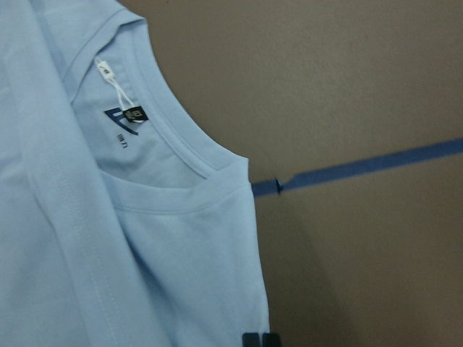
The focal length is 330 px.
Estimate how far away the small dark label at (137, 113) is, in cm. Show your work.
Physical size: about 1.4 cm
Opposite edges: (126, 118), (144, 111)
Apparent size = sqrt((144 - 126)^2 + (118 - 111)^2) = 19 px
Distance = focal length * physical size / apparent size = 330 * 1.4 / 19 = 24.3 cm
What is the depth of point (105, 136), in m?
0.251
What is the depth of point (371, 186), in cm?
21.0
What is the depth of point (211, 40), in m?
0.269
